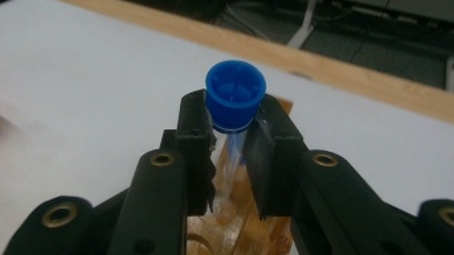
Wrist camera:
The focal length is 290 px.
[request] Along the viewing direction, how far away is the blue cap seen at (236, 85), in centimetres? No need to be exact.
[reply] 7
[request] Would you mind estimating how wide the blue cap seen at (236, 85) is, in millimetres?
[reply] 14
